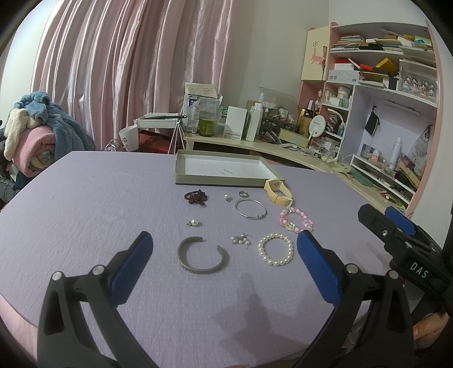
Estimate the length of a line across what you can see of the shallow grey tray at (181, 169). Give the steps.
Real size ≈ 30.4 cm
Edge pixels: (175, 167), (274, 172)
Size in pixels = √((274 - 175)² + (172 - 167)²) = 99 px
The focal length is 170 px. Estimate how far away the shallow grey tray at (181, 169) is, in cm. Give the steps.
Distance from the camera = focal length · real size / size in pixels = 170 · 30.4 / 99 = 52.2 cm
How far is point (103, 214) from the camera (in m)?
0.26
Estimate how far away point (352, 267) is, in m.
0.06
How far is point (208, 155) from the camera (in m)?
0.58
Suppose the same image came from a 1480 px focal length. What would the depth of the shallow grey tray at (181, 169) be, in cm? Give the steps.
Distance from the camera = focal length · real size / size in pixels = 1480 · 30.4 / 99 = 454.5 cm
